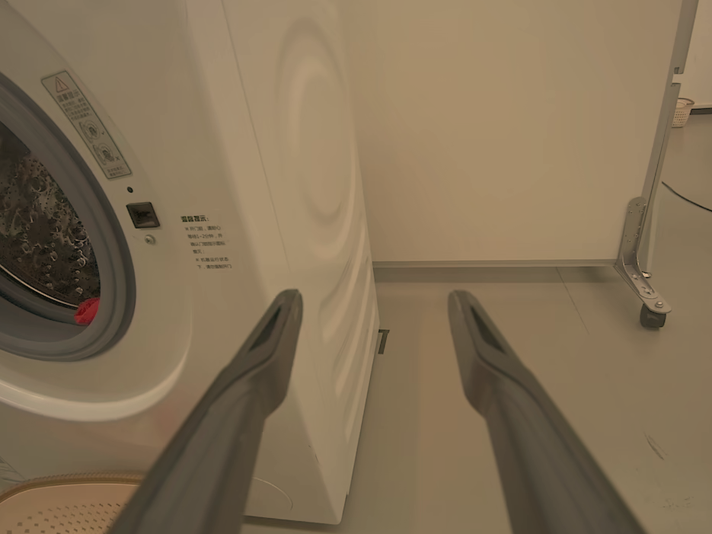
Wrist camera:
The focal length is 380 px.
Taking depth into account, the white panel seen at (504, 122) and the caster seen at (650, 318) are 0.53 m apart.
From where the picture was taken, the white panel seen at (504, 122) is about 0.83 m away.
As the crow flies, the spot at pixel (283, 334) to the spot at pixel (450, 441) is 0.64 m.
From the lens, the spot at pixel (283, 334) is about 0.09 m away.
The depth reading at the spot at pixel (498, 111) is 0.82 m.
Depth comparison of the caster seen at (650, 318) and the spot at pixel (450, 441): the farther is the caster seen at (650, 318).
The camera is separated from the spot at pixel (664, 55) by 0.72 m.
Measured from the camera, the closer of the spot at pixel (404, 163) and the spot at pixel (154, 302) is the spot at pixel (154, 302).
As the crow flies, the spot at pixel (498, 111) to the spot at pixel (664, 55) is 0.32 m.
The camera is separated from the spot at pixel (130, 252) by 0.34 m.
